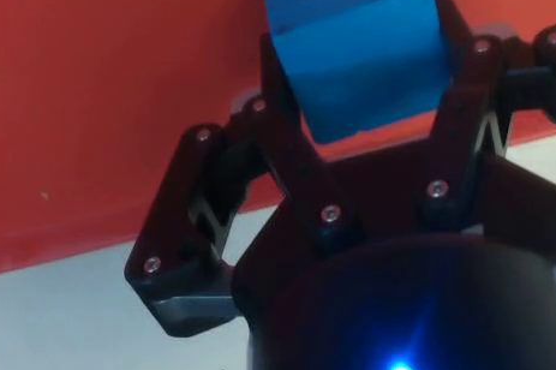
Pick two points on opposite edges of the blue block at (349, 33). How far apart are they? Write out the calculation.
Physical size ≈ 4.5 cm
Edges: (280, 59), (435, 2)
Size in pixels = sqrt((435 - 280)^2 + (59 - 2)^2) = 165 px
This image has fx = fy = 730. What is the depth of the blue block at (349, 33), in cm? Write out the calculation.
Depth = focal length * physical size / size in pixels = 730 * 4.5 / 165 = 19.9 cm
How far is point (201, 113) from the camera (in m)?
0.312
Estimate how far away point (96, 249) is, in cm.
34.7
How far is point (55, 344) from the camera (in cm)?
42.0
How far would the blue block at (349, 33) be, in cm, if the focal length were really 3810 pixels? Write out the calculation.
Depth = focal length * physical size / size in pixels = 3810 * 4.5 / 165 = 103.9 cm
